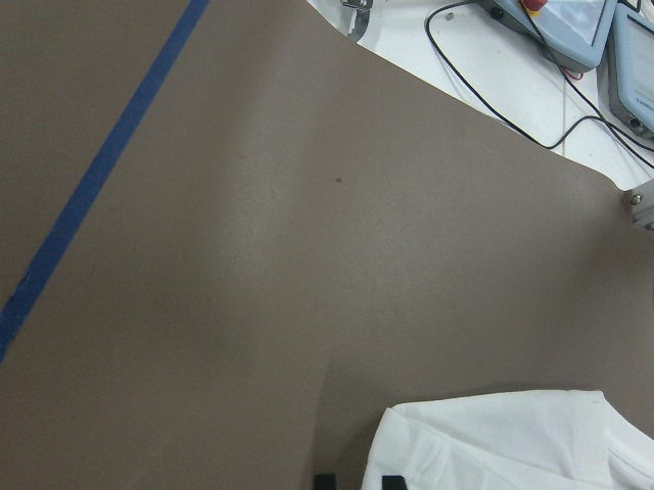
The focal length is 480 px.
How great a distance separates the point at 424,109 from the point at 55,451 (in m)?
0.298

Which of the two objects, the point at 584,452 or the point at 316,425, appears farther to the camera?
the point at 584,452

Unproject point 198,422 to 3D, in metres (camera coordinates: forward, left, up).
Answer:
(0.213, 0.058, -0.078)

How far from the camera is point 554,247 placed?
13.63 inches

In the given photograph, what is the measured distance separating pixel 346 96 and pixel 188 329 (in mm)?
186

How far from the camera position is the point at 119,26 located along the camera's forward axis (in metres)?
0.270

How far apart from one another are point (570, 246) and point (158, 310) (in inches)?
11.52

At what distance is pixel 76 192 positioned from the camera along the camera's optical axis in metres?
0.228

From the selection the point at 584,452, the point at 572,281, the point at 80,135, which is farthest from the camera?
the point at 572,281

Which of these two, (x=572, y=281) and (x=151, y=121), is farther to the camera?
(x=572, y=281)

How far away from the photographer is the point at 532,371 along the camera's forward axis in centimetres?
29.8

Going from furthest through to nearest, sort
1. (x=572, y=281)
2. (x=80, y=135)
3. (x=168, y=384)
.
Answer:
(x=572, y=281) > (x=80, y=135) > (x=168, y=384)

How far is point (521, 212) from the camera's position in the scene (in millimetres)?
345

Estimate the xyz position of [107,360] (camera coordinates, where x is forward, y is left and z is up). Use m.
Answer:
(0.208, 0.096, -0.049)

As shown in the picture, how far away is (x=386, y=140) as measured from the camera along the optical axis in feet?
1.047

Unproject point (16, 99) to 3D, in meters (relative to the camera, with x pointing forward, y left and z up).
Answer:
(0.233, 0.153, 0.073)

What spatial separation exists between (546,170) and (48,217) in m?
0.341

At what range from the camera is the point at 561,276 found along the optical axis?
1.109 feet

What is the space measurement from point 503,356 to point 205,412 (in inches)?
7.11

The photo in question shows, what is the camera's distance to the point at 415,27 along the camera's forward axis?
21.40 inches

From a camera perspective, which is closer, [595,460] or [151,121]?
[151,121]

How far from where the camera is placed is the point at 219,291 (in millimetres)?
238

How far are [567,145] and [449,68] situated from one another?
177mm
